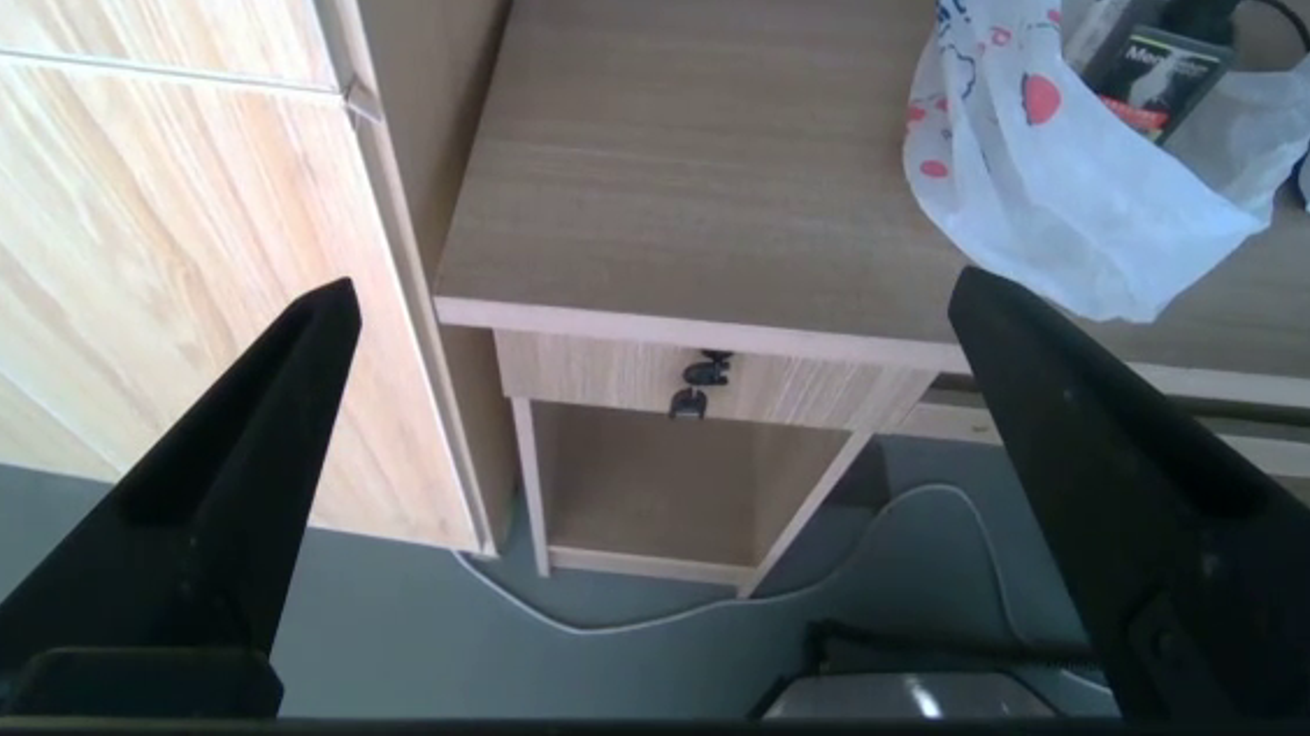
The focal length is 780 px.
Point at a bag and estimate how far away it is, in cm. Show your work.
Pixel: (1088, 214)
Endpoints: (937, 15), (1272, 202)
Apparent size = sqrt((1272 - 937)^2 + (202 - 15)^2) = 384 px
Real size: about 21.2 cm
Depth = focal length * real size / apparent size = 780 * 21.2 / 384 = 43.1 cm
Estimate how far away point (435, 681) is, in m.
0.971
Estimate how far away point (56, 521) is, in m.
1.094
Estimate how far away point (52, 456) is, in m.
0.991
